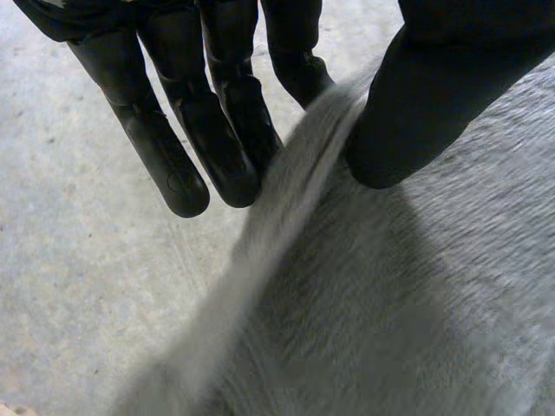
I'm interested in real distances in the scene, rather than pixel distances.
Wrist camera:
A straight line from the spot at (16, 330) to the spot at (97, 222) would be 0.20 m long.
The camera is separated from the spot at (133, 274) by 0.60 m.
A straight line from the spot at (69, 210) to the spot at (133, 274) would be 0.15 m long.
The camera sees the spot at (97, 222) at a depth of 0.59 m.
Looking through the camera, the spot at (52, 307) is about 0.55 m away.
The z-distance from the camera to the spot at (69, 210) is 0.57 m.
